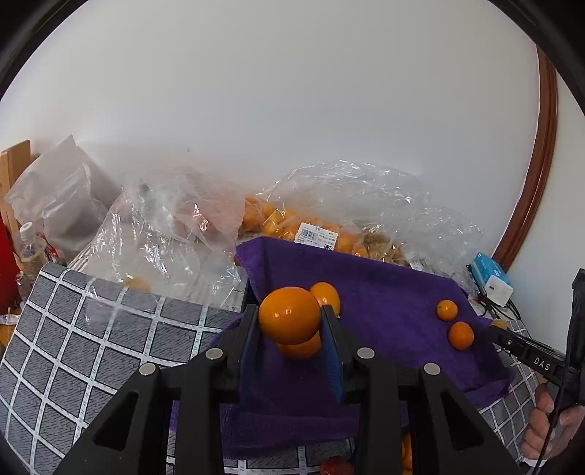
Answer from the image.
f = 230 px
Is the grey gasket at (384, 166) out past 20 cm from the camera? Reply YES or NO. I don't see the grey gasket anywhere in the frame.
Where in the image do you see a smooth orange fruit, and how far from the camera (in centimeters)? (285, 311), 10.1 cm
